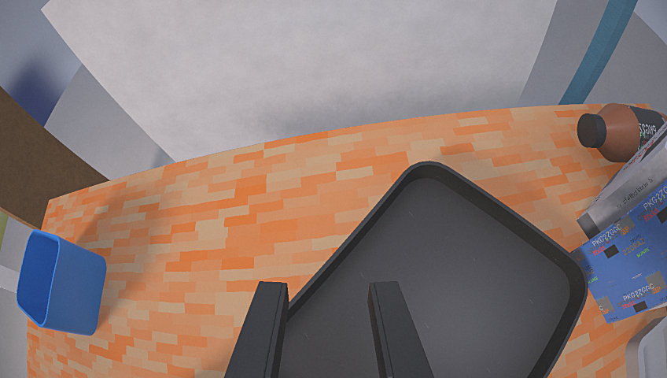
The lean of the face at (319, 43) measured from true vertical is 0 deg.
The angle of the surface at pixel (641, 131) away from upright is 59 deg.
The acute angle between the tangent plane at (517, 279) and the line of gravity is 90 deg.
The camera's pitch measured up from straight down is 29 deg.
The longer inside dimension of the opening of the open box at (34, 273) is 95mm.
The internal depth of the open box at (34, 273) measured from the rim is 59mm.
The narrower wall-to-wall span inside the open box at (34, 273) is 84mm.
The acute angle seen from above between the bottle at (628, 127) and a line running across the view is 2 deg.
